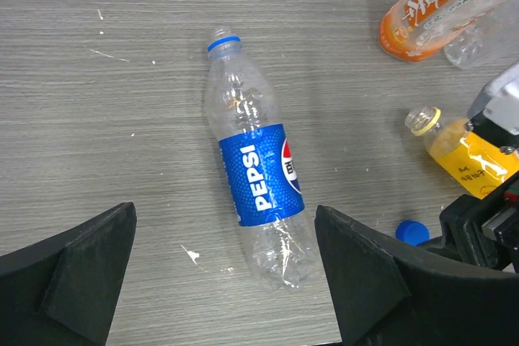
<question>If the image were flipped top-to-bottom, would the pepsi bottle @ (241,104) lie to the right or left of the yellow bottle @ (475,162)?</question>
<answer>Left</answer>
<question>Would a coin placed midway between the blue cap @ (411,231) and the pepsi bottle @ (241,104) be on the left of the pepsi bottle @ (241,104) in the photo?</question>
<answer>No</answer>
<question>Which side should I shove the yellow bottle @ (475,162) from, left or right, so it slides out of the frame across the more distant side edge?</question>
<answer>Right</answer>
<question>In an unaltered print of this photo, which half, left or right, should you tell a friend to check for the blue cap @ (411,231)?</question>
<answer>Right</answer>
